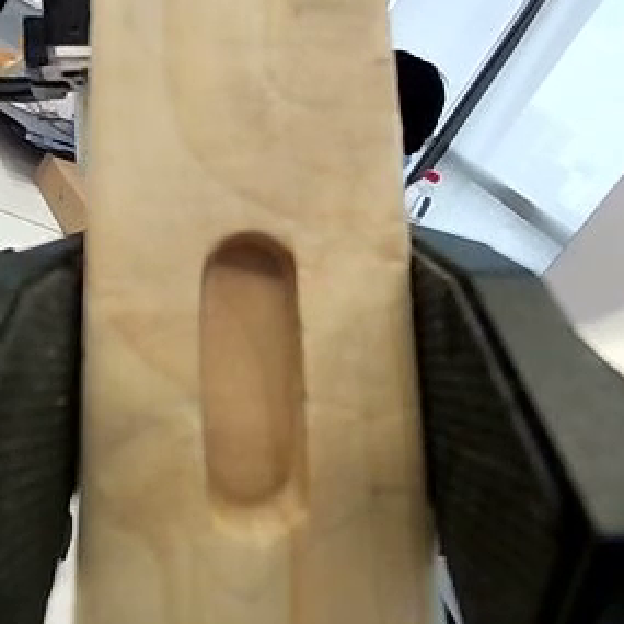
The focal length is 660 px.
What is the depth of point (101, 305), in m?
0.078
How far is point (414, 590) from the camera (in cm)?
7.4
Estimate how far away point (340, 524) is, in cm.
7.4
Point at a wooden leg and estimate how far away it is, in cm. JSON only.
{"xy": [255, 544], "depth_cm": 7.4}
